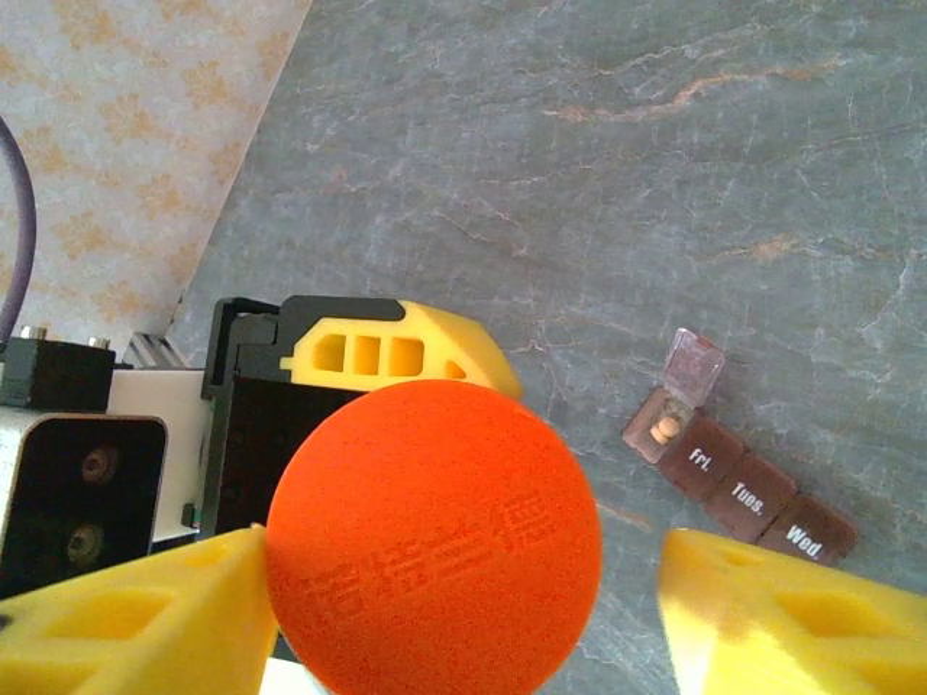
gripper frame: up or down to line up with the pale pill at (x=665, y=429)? Down
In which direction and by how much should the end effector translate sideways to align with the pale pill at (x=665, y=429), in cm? Right: 10.8 cm
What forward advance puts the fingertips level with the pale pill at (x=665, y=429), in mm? Roughly 191 mm
